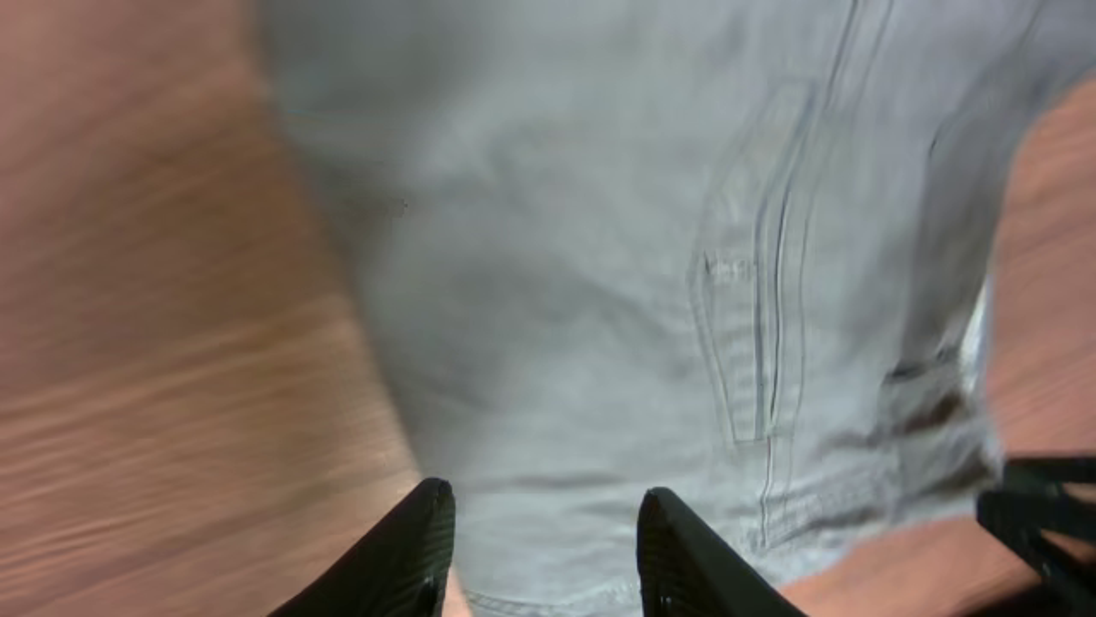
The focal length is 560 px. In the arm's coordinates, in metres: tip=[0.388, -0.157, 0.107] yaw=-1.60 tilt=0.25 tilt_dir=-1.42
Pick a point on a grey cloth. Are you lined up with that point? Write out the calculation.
Grey cloth: at (660, 194)
Spot straight below the gripper: (468, 276)
Offset right in the picture ≈ 0.072 m
Offset up in the picture ≈ 0.026 m
Picture right, in the arm's axes = (cos(yaw), sin(yaw)) = (cos(-1.60), sin(-1.60)) = (-0.029, -1.000)
Picture up, in the arm's axes = (-sin(yaw), cos(yaw)) = (1.000, -0.029)
Move = offset right × picture right + offset up × picture up = 0.072 × (-0.029, -1.000) + 0.026 × (1.000, -0.029) = (0.024, -0.073) m
New position = tip + move = (0.388, -0.157) + (0.024, -0.073) = (0.412, -0.230) m
Distance to move = √(0.024² + (-0.073)²) = 0.077 m
Lined up (within 0.02 m)? 0.077 ≥ 0.02, so no
